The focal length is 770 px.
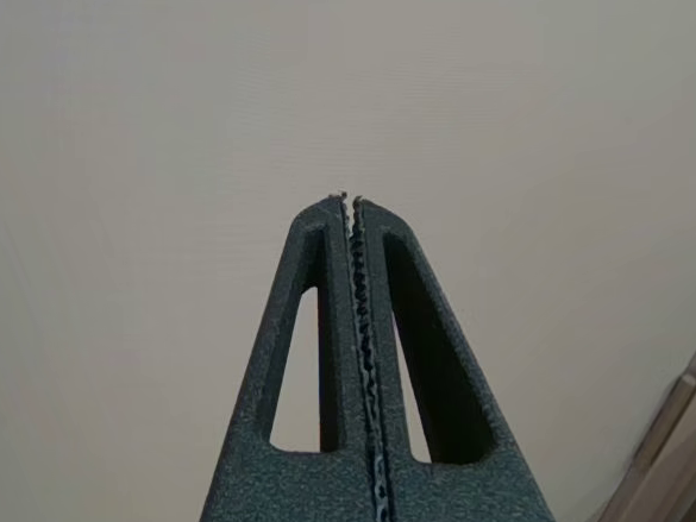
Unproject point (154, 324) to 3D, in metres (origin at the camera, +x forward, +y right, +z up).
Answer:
(0.593, -0.159, -0.051)

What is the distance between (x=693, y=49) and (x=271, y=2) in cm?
27.9

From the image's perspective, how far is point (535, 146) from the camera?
1.791 feet

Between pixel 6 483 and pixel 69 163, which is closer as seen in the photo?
pixel 69 163

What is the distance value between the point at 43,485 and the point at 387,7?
539mm

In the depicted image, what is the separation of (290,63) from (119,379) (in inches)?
12.26

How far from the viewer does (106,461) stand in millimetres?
685

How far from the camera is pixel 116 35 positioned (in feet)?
1.484

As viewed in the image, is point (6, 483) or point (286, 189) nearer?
point (286, 189)

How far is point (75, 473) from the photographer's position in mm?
689

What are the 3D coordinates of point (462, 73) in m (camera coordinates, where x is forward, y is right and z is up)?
(0.502, 0.071, 0.122)

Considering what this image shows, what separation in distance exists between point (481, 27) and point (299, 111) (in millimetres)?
127

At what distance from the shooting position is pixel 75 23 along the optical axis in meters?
0.443

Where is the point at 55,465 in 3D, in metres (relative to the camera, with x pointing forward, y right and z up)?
(0.679, -0.277, -0.192)

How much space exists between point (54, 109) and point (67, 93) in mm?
15

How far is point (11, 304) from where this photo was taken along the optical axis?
56.3cm

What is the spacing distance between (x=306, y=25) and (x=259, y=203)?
0.133 meters

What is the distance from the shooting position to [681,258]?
629 mm

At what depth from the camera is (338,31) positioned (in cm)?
47.3

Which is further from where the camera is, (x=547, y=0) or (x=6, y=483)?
(x=6, y=483)

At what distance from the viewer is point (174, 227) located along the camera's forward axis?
21.34 inches
